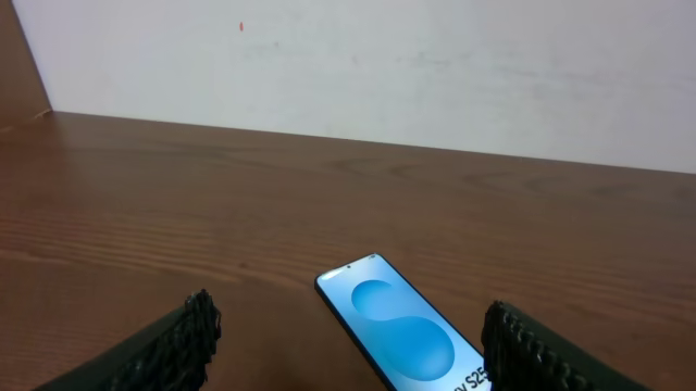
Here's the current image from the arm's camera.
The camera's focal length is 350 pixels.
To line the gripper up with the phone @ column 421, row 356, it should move 2.1 inches to the right and 5.9 inches down.
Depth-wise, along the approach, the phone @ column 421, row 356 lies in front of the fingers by 4.4 inches.
